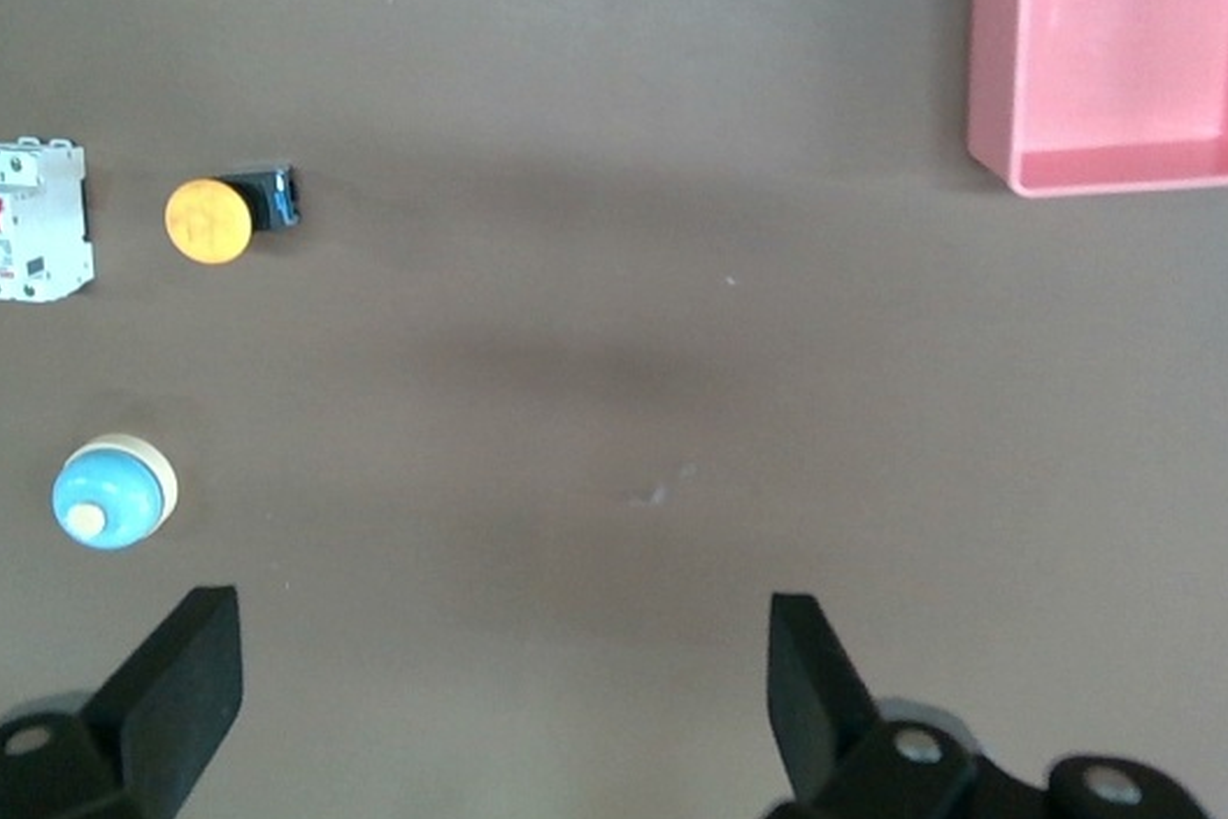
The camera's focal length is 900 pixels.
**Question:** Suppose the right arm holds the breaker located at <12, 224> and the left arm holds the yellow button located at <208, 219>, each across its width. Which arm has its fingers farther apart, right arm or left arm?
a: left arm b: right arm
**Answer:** b: right arm

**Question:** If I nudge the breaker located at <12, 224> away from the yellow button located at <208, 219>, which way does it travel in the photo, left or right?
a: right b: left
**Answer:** b: left

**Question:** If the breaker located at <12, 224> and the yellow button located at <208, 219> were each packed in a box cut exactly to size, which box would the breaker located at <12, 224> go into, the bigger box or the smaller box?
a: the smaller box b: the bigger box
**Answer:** b: the bigger box

